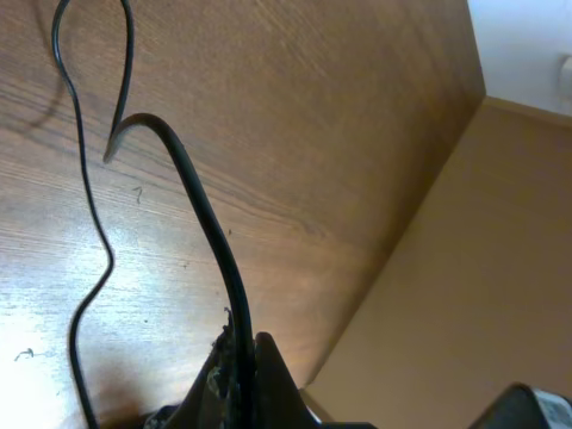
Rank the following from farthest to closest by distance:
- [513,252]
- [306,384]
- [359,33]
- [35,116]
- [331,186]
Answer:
1. [306,384]
2. [513,252]
3. [331,186]
4. [359,33]
5. [35,116]

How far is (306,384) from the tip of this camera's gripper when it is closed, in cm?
92.3

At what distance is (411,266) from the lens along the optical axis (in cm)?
90.9

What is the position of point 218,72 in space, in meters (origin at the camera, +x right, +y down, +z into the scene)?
(-0.059, -0.123, 0.329)

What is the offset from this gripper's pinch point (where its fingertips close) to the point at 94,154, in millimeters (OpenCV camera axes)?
(-135, -79, 184)

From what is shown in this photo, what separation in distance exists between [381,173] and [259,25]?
0.395 meters

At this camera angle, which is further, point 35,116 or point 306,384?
point 306,384

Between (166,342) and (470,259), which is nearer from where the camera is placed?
(166,342)

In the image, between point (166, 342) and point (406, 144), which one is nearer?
point (166, 342)

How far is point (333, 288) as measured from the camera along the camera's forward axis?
0.765 metres

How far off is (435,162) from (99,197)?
73.1 cm

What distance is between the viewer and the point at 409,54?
0.555 m

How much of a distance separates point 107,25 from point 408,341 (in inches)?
33.31

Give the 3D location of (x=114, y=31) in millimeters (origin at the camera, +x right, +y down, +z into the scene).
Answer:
(-116, -124, 251)

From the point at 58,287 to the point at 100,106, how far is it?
0.156m

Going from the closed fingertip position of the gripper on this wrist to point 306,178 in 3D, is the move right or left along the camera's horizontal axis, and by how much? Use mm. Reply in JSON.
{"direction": "right", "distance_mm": 35}

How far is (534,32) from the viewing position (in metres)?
0.615

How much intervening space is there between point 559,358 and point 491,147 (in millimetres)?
432

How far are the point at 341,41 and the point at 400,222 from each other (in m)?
0.522

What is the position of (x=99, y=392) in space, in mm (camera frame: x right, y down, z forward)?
(-205, 196, 406)

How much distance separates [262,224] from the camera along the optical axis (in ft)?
1.592

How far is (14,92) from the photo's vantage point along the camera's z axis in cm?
22.3

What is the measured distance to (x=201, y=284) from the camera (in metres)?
0.450

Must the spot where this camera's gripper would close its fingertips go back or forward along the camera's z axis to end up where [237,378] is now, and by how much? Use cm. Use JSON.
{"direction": "back", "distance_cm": 2.5}

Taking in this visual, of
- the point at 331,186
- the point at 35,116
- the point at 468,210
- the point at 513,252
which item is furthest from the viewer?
the point at 468,210

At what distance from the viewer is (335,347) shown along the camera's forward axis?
95.0 cm

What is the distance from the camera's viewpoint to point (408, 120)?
65.5 cm
